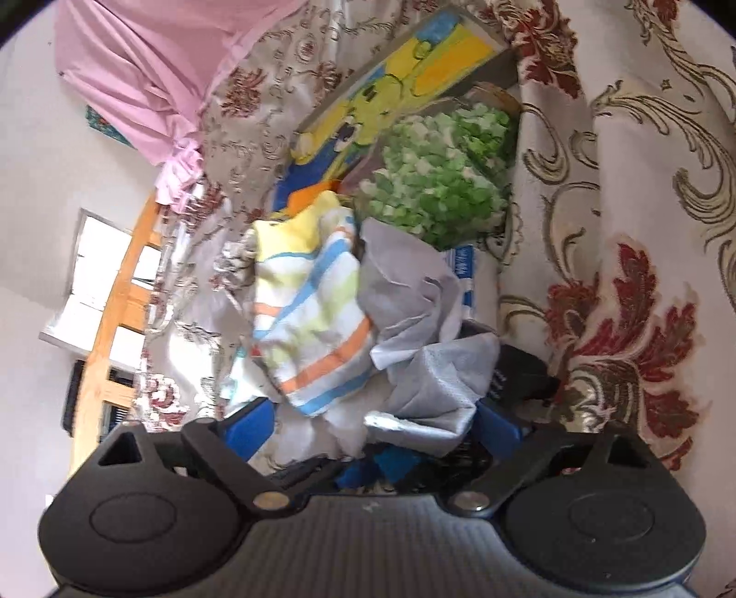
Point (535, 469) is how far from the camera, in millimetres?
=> 64 mm.
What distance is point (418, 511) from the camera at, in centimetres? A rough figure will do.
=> 5 cm.
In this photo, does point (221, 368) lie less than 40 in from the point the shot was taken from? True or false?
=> True.
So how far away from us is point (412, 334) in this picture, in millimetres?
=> 186 mm.
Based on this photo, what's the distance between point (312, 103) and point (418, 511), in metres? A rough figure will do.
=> 0.65 m.
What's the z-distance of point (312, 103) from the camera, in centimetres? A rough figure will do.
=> 53 cm.
